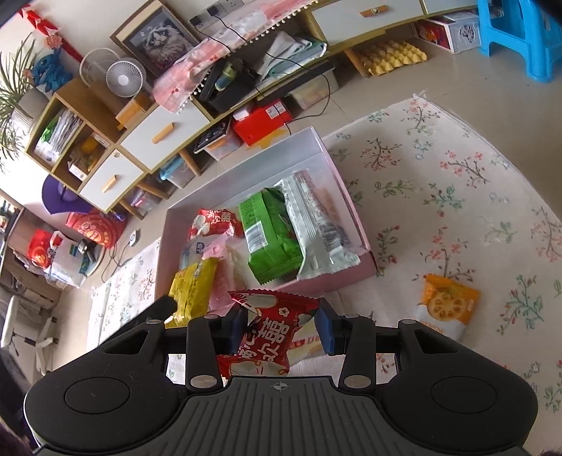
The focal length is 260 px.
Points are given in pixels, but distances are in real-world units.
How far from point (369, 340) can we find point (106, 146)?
136.0cm

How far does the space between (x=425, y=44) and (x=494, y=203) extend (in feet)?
4.09

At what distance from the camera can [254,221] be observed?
0.867 feet

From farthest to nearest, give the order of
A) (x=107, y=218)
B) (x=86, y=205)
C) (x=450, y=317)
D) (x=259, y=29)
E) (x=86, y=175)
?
(x=107, y=218)
(x=86, y=205)
(x=86, y=175)
(x=259, y=29)
(x=450, y=317)

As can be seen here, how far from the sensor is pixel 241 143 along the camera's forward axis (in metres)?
1.09

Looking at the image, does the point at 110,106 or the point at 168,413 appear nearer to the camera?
the point at 168,413

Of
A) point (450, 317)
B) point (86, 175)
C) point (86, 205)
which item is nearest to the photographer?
point (450, 317)

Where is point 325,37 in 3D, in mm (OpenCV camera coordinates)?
(157, -744, 724)

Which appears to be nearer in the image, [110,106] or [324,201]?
[324,201]

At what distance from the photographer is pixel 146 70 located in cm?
84.0

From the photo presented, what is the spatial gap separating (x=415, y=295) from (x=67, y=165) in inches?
56.40

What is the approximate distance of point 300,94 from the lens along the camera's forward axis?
3.035ft

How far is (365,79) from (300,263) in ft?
3.34

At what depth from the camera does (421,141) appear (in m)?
0.26

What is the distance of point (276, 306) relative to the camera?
12.4cm

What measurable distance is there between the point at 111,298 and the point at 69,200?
3.475ft

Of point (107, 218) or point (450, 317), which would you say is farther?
point (107, 218)

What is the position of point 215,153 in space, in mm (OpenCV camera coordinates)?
(-291, -394, 1084)

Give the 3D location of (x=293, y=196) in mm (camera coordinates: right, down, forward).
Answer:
(11, -43, 246)

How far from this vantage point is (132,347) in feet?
0.24

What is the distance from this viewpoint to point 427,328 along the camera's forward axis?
80 millimetres

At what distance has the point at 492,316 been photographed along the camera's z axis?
0.15m

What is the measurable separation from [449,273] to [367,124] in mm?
230
